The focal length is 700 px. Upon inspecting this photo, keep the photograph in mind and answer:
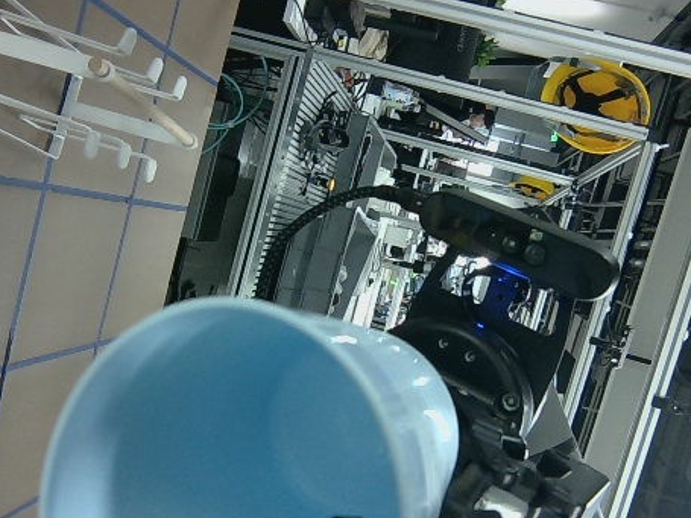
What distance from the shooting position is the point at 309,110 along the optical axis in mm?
2052

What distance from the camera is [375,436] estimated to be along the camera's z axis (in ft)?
0.697

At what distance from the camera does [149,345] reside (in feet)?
0.528

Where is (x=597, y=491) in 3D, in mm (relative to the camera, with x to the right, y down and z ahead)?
(83, 77, 228)

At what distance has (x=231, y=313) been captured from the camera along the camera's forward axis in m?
0.163

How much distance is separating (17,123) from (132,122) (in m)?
0.131

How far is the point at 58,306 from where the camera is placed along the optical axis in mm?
986

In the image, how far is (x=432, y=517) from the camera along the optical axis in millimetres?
146

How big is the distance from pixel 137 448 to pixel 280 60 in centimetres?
189.7

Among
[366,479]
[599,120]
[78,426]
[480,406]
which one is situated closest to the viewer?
[78,426]

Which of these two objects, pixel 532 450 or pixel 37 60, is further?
pixel 37 60

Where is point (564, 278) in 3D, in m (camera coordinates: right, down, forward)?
(0.090, 0.008, 0.290)

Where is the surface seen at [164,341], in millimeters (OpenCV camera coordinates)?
(-42, 19, 164)

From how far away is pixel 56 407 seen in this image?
1.051 m

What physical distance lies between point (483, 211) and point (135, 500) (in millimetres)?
185

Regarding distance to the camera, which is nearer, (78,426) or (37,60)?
(78,426)

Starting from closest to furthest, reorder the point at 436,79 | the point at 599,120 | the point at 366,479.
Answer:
1. the point at 366,479
2. the point at 599,120
3. the point at 436,79

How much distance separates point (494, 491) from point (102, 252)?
0.960m

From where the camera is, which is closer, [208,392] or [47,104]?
[208,392]

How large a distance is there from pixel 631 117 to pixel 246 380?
76.70 inches

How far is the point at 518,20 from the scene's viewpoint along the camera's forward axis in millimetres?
1261

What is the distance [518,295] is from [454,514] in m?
0.127

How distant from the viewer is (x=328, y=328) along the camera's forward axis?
6.23 inches
